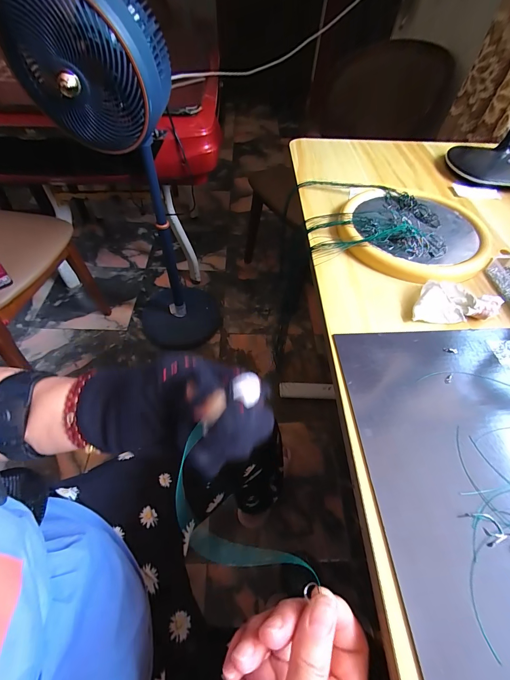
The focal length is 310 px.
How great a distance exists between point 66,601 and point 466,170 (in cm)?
75.1

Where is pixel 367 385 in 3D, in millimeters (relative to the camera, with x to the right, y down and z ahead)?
(97, 39, 265)

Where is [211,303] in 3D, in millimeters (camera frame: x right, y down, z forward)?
(-210, -178, 1484)

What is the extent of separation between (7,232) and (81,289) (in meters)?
0.435

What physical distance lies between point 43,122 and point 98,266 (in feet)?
2.767

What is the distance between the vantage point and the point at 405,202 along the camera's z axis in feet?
1.369

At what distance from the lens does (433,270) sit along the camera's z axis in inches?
13.54

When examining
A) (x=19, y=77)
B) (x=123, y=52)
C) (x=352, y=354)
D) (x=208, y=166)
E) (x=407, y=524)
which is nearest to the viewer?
(x=407, y=524)

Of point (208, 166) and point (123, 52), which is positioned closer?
point (123, 52)

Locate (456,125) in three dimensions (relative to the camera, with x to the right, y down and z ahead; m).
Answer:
(0.480, -0.512, 0.733)

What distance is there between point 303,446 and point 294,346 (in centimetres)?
44.1

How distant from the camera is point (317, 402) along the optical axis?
110.3 cm

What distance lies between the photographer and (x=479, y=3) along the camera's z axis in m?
1.020

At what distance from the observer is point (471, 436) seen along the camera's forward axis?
0.787 ft

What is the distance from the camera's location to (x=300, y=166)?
1.720 ft

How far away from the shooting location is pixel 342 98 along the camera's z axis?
3.879 feet

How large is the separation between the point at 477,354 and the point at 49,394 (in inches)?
15.20

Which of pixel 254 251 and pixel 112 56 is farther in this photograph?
pixel 254 251

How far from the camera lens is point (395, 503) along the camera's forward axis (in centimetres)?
21.4

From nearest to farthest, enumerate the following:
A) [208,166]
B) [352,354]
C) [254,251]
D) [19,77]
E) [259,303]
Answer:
[352,354] → [19,77] → [208,166] → [259,303] → [254,251]

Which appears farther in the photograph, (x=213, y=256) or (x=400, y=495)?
(x=213, y=256)

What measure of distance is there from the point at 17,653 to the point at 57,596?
0.231ft

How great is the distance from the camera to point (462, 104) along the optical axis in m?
0.719
